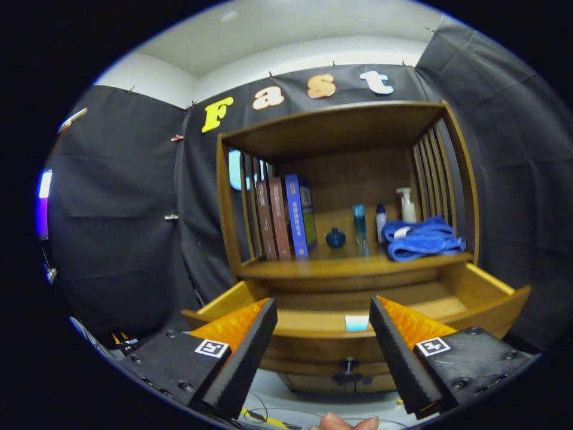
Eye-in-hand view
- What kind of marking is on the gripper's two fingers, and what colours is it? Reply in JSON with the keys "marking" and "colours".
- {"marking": "square printed tag", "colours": ["black", "white"]}
- Could you work out the distance between the round blue bottle seen at (335, 237) and the surface at (233, 104)?
- 53.8 inches
- Estimate the true distance between the surface at (381, 106) and the drawer seen at (478, 298).
- 18.5 inches
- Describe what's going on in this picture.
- A wide-angle camera looks past two black gripper fingers with orange inner parts at a wooden cabinet. Its shelf holds upright books, several bottles and a blue cloth, with a drawer below. Dark fabric covers the walls around it, and colourful cut-out letters hang above.
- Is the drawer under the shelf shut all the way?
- No, the drawer is pulled open.
